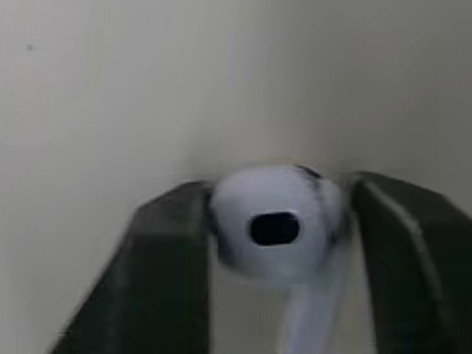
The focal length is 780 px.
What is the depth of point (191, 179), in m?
0.103
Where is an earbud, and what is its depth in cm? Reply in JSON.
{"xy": [279, 219], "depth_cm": 9.8}
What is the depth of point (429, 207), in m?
0.085
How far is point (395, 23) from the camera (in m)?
0.095
